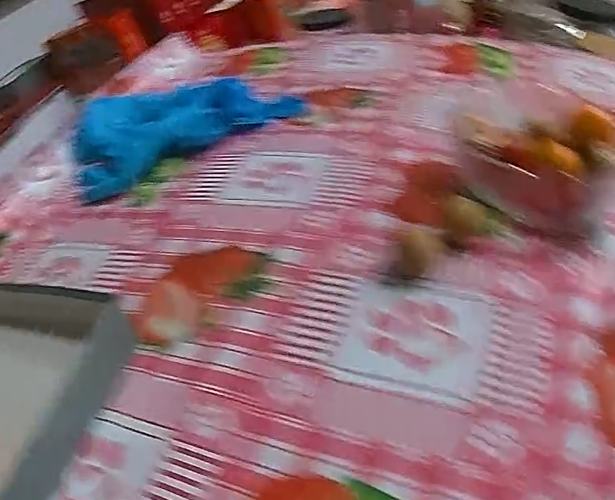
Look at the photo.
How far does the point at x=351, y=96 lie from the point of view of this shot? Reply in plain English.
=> It's roughly 47.8 centimetres from the lens.
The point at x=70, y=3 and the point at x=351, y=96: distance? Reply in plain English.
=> Best guess: 234.4 centimetres.
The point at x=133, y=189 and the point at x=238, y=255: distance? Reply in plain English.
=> Best guess: 15.0 centimetres.
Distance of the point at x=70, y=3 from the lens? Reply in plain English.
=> 220.1 centimetres or so.
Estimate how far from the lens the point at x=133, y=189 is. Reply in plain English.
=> Depth: 41.9 centimetres.
